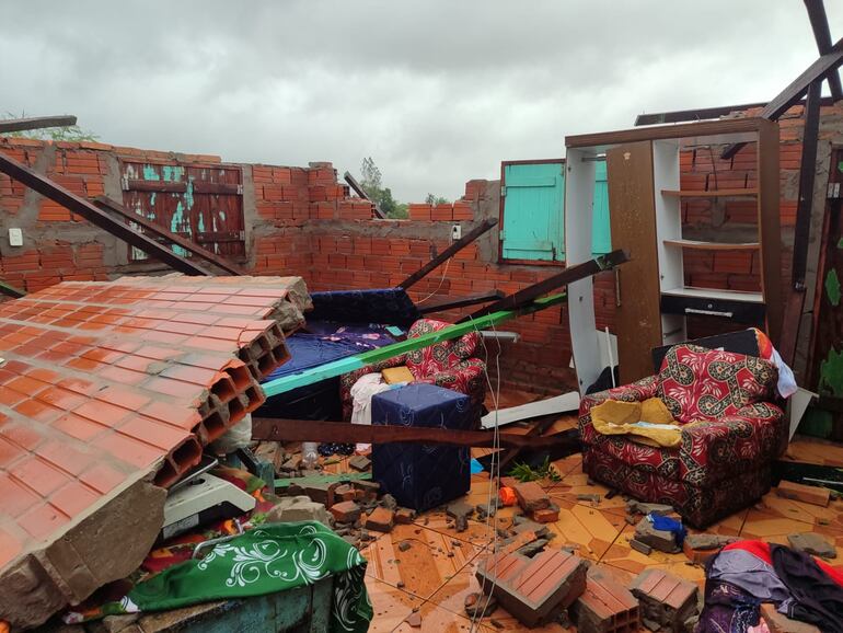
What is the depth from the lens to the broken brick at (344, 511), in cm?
346.5
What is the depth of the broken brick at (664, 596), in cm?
257.0
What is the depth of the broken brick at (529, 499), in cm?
363.1
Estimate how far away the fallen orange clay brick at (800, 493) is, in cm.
372.3
